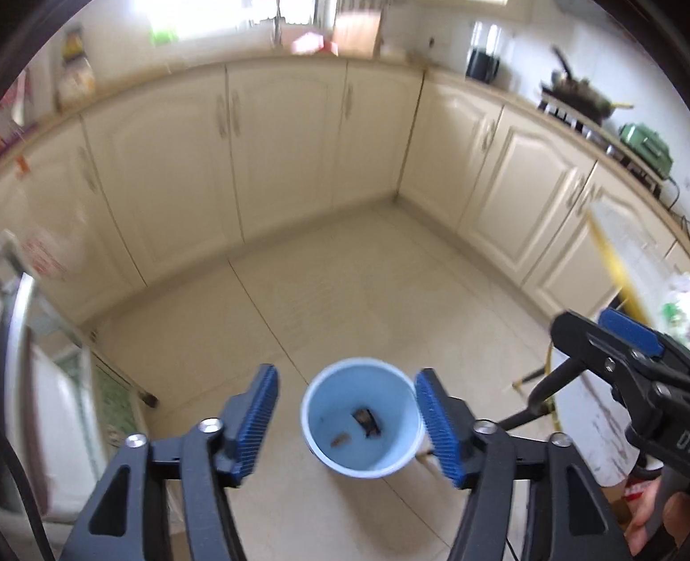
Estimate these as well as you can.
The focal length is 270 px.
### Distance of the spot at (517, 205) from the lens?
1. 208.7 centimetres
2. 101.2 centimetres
2. 101.2 centimetres

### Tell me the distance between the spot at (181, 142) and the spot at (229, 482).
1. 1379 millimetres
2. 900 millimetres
2. 900 millimetres

